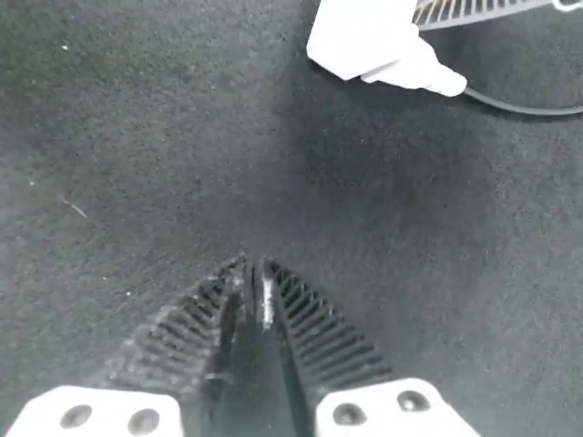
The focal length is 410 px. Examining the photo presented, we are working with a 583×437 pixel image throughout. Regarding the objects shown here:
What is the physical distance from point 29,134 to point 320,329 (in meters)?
0.10

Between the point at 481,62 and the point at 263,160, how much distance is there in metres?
0.10

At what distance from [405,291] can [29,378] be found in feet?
0.42

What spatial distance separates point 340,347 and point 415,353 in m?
0.07

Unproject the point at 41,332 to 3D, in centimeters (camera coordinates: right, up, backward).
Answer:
(-7.3, -3.6, -12.5)

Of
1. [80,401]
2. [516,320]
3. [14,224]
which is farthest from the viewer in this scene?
[516,320]

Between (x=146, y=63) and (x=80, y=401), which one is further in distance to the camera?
(x=146, y=63)

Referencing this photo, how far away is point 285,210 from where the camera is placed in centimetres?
14.6

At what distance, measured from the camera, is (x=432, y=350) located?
0.514 ft

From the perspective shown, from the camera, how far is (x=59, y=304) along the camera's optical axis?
126mm

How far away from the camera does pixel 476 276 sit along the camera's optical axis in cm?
16.6

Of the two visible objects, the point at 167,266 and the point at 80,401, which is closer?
the point at 80,401

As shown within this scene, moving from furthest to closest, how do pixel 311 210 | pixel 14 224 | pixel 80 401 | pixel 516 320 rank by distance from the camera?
pixel 516 320, pixel 311 210, pixel 14 224, pixel 80 401

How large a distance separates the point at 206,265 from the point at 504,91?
0.14 metres

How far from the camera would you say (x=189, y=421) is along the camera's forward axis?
0.08 metres

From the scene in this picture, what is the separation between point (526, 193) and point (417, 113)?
0.06 meters

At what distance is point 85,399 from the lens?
75mm

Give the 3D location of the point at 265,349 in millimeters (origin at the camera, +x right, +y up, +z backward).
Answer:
(-7, -45, -135)

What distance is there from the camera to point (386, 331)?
0.15m

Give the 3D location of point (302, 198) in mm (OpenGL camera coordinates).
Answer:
(6, 5, -148)

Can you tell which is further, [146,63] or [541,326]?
[541,326]

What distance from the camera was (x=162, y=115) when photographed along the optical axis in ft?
0.44

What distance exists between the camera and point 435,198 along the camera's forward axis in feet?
0.53
